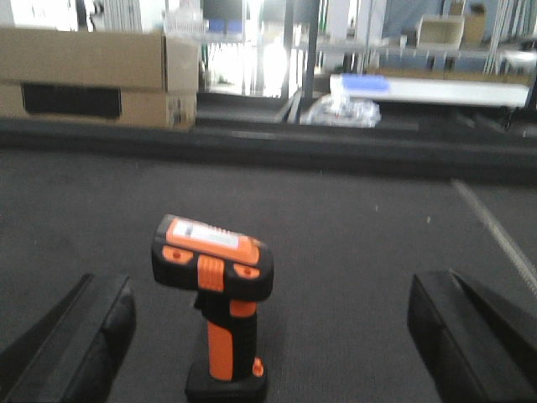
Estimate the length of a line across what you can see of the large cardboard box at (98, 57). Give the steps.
Physical size ~ 12.0 cm
Opposite edges: (97, 86), (100, 33)
Size in the image = sqrt((100 - 97)**2 + (86 - 33)**2) = 53 px
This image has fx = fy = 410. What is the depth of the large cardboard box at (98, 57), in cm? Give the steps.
Depth = focal length * physical size / size in the image = 410 * 12.0 / 53 = 92.8 cm
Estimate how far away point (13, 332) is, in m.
0.48
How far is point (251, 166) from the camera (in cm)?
99.2
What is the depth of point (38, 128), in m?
1.03
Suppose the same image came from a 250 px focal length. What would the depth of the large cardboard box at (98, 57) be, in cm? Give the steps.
Depth = focal length * physical size / size in the image = 250 * 12.0 / 53 = 56.6 cm
